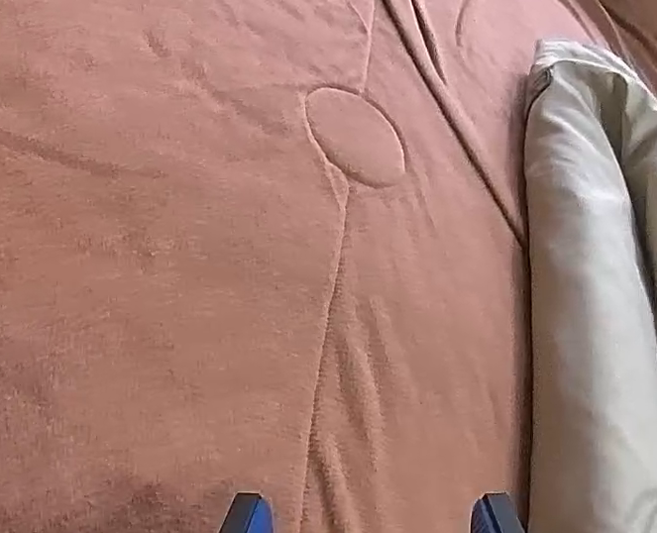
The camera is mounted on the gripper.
Which is nearer in depth, the surface at column 215, row 22 or the surface at column 38, row 139?
A. the surface at column 215, row 22 B. the surface at column 38, row 139
Answer:
B
What is the depth value of the surface at column 160, row 439?
A. 77 mm B. 40 mm C. 151 mm D. 295 mm
Answer:
C
If I'm looking through this camera, how far away is the surface at column 439, row 46?
A. 348 mm B. 212 mm
Answer:
A
What is the range offset of the surface at column 299, row 389 behind the surface at column 200, row 531?
A. 21 mm B. 39 mm
Answer:
B
What distance separates the surface at column 461, row 420 from the camera?
A. 130 mm B. 230 mm C. 711 mm D. 404 mm
Answer:
B
How far apart are the surface at column 439, row 46 and the surface at column 200, row 531 in real space, point to point?
A. 204 mm B. 302 mm
Answer:
B
